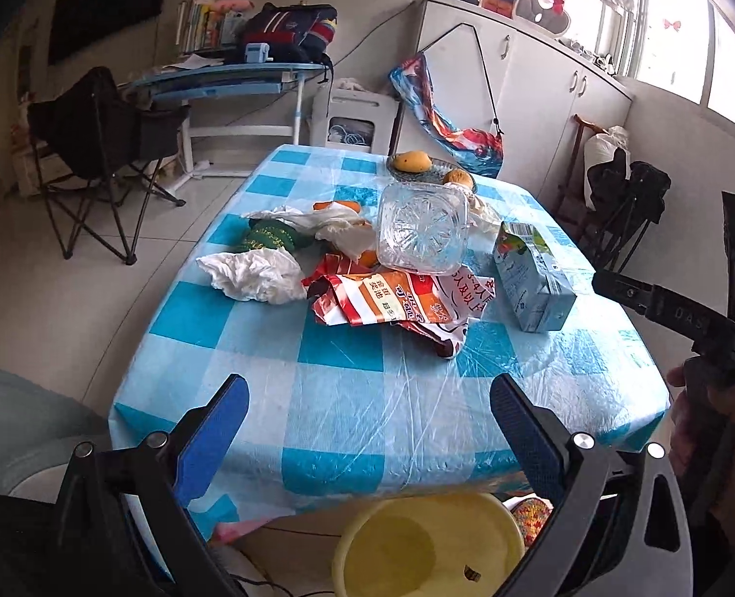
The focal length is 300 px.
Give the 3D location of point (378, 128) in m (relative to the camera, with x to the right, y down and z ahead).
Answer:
(0.046, -0.729, 1.145)

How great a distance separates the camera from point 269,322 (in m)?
0.18

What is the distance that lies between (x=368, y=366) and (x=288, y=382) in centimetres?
4.5

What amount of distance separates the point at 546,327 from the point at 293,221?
0.756ft

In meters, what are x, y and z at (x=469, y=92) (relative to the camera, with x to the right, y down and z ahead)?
(0.428, -0.861, 0.990)

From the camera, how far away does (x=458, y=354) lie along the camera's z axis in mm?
185

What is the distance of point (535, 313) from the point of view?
213mm

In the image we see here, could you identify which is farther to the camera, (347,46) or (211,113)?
(211,113)

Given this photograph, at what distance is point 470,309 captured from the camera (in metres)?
0.21

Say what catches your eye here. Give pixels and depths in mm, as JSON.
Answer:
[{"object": "table", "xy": [370, 381], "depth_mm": 160}]

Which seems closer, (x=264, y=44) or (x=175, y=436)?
(x=175, y=436)

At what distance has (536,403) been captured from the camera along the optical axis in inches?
6.84

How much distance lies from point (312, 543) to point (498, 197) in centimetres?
61.5

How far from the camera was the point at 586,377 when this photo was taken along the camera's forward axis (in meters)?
0.21

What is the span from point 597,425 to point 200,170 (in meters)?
1.60

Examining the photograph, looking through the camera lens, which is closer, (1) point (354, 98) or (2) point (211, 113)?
(1) point (354, 98)

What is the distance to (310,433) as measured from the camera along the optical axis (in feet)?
0.45

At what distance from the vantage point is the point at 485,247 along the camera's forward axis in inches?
11.70
